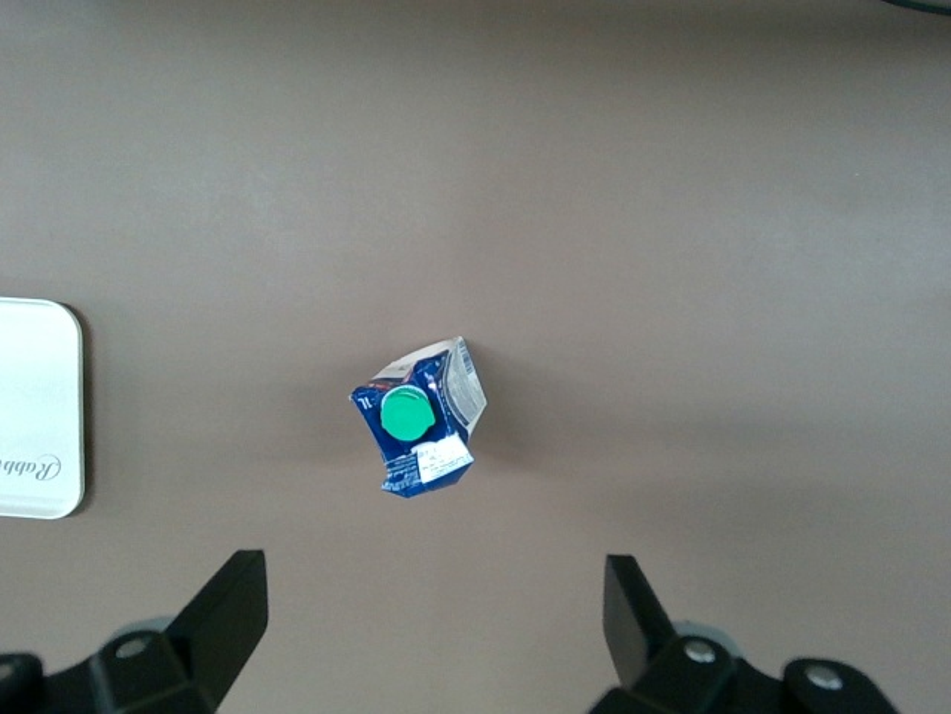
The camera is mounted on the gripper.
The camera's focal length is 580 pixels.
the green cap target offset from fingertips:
Left 3.1 centimeters, up 0.2 centimeters, forward 19.1 centimeters.
